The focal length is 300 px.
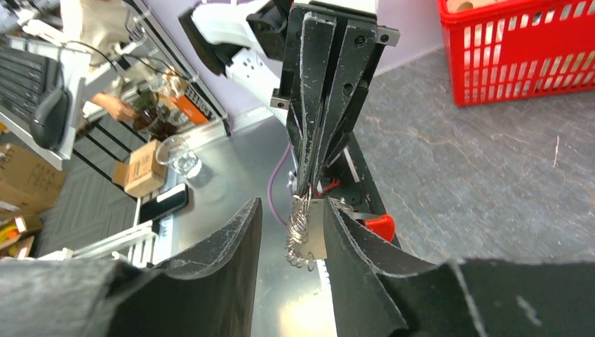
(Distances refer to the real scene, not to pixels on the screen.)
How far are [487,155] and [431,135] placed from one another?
0.111 meters

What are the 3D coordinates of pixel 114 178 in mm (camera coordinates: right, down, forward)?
(-500, 26, 825)

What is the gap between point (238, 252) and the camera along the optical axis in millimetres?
85

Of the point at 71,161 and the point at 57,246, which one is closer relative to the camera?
the point at 57,246

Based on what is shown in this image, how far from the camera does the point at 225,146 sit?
84.6cm

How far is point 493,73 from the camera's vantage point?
54.9cm

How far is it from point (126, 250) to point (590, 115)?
102.6 cm

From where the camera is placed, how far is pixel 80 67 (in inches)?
18.79

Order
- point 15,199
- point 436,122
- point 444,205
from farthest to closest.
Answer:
point 15,199
point 436,122
point 444,205

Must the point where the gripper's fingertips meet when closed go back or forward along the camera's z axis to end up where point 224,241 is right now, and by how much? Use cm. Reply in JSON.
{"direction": "back", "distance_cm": 5.7}

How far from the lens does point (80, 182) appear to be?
97.11 inches

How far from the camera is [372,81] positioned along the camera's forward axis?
0.784m

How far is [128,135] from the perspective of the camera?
6.973 ft

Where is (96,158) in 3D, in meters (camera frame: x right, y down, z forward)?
(-1.592, -0.086, 2.390)

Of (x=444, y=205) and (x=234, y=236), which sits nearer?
(x=234, y=236)

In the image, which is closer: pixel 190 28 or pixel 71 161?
pixel 190 28

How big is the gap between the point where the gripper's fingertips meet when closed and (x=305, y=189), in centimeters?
7.0

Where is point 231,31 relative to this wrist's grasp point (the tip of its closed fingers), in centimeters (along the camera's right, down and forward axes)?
(-9.0, -21.2, 27.8)

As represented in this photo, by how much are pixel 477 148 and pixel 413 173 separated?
0.421 feet

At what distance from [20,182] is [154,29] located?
2450mm

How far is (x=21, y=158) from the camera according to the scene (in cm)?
235.0

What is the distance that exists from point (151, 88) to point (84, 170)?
2013 millimetres

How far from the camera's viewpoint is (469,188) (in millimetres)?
545

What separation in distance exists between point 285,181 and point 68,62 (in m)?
0.457

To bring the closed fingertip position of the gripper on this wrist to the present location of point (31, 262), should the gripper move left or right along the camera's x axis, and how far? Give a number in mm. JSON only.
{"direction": "left", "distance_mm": 29}

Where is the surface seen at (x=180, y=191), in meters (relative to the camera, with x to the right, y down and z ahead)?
(-0.301, 0.058, 0.787)

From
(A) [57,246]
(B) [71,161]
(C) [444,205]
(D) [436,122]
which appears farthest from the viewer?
(B) [71,161]
